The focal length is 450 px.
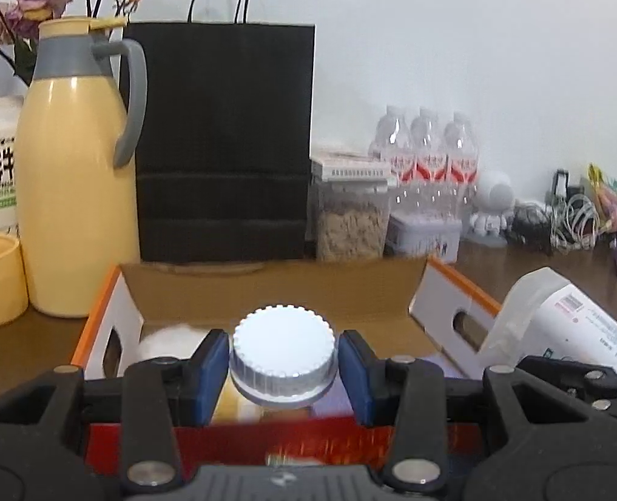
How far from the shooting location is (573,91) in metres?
0.794

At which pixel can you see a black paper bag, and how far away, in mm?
[224, 140], 569 mm

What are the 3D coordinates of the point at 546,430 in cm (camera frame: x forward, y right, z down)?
(6.9, 4.3, 3.2)

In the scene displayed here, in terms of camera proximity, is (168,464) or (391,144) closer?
(168,464)

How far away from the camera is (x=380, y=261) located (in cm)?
47.2

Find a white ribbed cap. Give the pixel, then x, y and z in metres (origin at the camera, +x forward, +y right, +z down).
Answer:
(281,345), at (0.137, -0.008, 0.029)

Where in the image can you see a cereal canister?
[352,212]

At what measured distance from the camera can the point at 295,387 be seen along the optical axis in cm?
13.0

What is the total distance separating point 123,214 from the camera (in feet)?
1.468

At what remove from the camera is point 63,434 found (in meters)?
0.070

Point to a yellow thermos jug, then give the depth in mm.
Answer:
(69, 182), 397 mm

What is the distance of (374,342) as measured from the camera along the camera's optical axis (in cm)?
44.5

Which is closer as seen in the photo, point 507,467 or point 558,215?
point 507,467

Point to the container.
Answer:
[567,316]

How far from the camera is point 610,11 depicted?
0.755 metres

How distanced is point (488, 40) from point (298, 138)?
439 millimetres

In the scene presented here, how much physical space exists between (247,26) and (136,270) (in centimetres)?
34.0

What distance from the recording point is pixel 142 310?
42.9 centimetres

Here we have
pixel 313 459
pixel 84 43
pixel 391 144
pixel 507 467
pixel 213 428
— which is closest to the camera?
pixel 507 467

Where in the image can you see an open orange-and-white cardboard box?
(445, 301)

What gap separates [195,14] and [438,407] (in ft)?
2.203

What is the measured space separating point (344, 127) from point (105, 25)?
0.429m

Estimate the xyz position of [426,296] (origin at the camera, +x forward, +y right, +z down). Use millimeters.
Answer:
(477, 128, 50)
